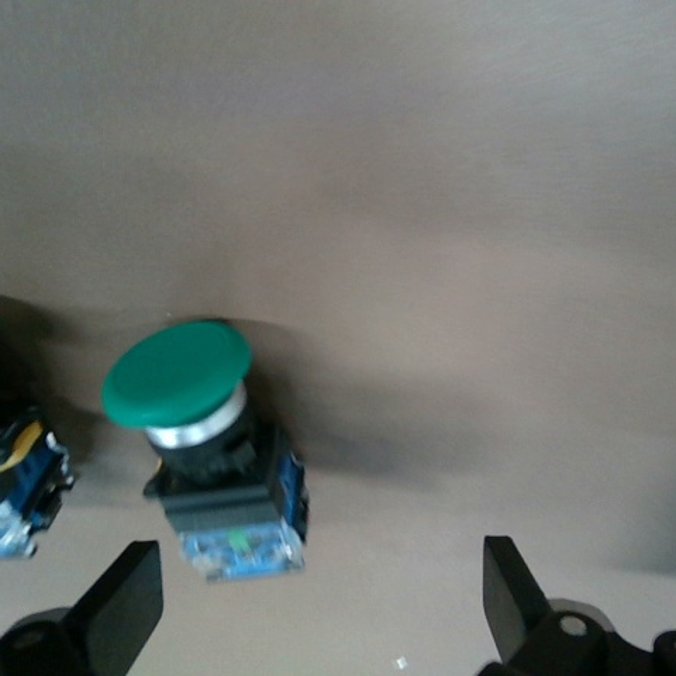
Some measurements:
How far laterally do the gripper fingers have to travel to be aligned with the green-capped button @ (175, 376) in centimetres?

3.6cm left, approximately.

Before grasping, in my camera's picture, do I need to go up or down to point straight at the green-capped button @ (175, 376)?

The answer is up.

